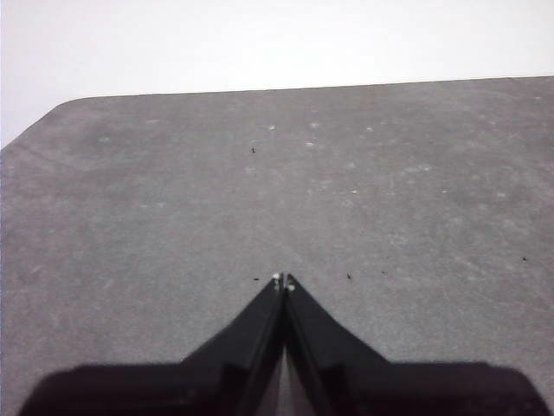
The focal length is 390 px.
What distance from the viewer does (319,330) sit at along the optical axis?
0.301 ft

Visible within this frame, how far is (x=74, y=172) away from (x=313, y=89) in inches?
17.44

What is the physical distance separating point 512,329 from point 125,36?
70.2 cm

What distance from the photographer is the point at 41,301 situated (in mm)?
295

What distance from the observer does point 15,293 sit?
302 mm

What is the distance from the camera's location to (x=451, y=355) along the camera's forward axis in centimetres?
24.9

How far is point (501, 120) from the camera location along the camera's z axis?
0.584 metres

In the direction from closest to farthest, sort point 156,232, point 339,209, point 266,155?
point 156,232
point 339,209
point 266,155

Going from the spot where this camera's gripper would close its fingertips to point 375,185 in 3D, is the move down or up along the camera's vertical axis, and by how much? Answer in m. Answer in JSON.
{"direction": "up", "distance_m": 0.052}

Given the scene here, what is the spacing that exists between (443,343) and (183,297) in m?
0.183

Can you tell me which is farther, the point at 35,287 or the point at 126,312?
the point at 35,287

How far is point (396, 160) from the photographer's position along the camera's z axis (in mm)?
483

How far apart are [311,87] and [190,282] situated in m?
0.539

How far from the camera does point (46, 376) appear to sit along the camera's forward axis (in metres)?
0.242

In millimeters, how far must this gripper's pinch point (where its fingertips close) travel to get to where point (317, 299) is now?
165

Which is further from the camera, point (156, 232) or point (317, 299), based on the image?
point (156, 232)

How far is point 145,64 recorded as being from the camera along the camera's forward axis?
2.310ft

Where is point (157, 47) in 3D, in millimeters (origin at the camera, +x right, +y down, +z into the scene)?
(-221, -282, 691)

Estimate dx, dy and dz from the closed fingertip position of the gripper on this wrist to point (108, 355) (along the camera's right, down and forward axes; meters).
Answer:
(-0.112, 0.068, 0.121)

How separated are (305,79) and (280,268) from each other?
51.6cm

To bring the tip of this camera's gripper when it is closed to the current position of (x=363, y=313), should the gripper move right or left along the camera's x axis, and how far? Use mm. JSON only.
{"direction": "right", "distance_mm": 57}

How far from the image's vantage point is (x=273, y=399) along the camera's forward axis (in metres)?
0.119

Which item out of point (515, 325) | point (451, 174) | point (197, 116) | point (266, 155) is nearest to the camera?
point (515, 325)

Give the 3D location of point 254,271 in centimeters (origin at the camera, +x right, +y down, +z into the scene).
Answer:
(-2.3, 5.1, 31.7)

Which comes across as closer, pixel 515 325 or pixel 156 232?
pixel 515 325

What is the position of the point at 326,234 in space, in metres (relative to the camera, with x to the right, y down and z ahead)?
(0.040, 0.024, 0.358)

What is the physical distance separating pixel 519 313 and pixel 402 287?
8.0 centimetres
